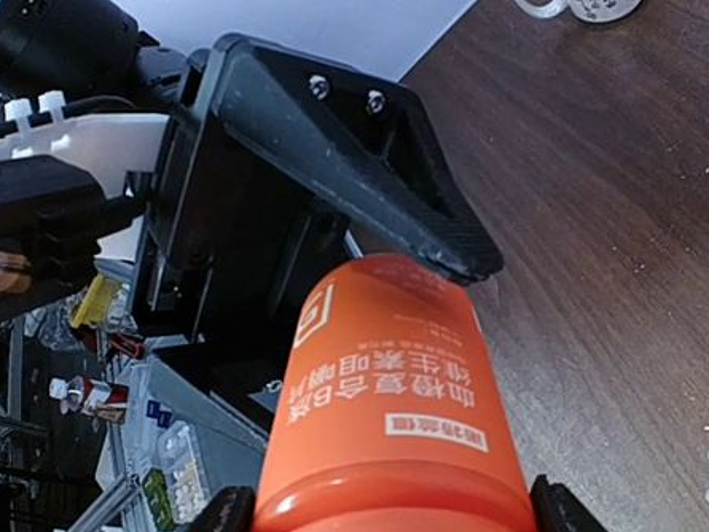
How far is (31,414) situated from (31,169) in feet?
13.296

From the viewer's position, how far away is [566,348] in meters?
0.394

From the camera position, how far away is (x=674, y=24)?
400mm

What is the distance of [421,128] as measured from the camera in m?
0.151

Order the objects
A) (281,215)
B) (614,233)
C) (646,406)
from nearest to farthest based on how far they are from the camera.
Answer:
(281,215), (646,406), (614,233)

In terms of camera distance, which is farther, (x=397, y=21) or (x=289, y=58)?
(x=397, y=21)

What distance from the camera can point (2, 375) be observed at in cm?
332.7

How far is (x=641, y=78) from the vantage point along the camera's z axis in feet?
1.351

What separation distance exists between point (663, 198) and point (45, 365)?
393.5 cm

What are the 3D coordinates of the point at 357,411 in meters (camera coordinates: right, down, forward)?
(0.000, 0.024, 0.087)

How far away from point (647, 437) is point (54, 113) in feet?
1.268

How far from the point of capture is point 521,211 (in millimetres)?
461

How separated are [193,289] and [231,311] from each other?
0.016 meters

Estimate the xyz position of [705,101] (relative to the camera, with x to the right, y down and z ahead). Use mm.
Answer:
(289, -132, 365)

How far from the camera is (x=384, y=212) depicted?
0.115 meters

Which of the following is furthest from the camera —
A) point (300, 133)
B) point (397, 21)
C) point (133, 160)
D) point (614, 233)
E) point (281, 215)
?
point (397, 21)

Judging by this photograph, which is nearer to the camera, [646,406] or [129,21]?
[129,21]

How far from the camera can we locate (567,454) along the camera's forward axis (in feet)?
1.196

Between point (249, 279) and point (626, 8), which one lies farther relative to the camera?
point (626, 8)

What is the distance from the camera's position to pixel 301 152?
0.123m

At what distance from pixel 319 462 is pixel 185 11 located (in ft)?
1.924

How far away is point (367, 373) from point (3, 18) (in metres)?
0.168

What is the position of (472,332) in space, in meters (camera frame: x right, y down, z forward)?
(0.027, 0.015, 0.122)
